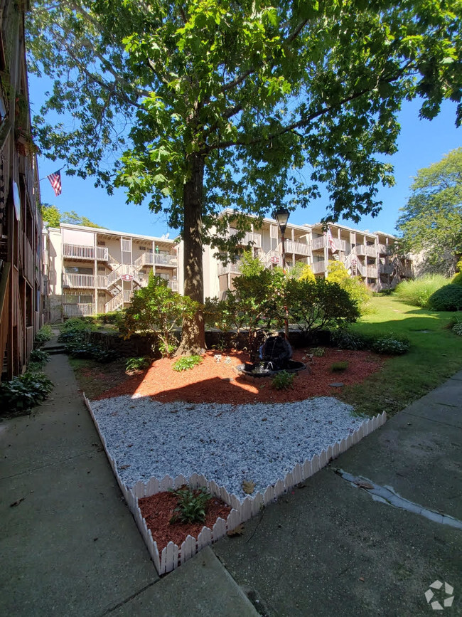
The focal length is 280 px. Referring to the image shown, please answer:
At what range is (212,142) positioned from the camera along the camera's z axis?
18.5 feet

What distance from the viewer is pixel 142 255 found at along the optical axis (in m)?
25.0

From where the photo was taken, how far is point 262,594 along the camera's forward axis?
4.90ft

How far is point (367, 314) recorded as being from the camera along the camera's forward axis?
45.4 ft

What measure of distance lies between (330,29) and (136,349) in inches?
326

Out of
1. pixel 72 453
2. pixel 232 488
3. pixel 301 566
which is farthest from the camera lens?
pixel 72 453

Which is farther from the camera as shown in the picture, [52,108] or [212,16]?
[52,108]

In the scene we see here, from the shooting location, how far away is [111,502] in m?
2.28

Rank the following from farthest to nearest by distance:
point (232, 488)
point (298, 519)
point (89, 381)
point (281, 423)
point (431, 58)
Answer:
point (89, 381), point (431, 58), point (281, 423), point (232, 488), point (298, 519)

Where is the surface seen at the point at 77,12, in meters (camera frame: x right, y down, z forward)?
(-4.30, -8.30, 7.75)

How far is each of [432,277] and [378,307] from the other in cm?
623

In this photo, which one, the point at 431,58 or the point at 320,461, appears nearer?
the point at 320,461

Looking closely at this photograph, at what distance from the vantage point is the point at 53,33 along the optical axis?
8344 mm

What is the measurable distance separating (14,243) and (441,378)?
8672mm

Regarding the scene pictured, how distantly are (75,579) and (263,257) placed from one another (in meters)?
22.9

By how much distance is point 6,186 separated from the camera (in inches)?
174

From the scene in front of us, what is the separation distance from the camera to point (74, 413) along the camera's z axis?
4414 mm

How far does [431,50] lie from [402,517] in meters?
6.50

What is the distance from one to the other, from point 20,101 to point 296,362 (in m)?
8.44

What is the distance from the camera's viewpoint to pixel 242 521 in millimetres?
2006

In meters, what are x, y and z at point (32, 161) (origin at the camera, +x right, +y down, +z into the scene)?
(-7.42, -5.47, 10.31)

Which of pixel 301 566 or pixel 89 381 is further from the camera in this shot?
pixel 89 381

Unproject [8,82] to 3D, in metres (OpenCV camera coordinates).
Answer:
(-3.87, -3.94, 4.81)
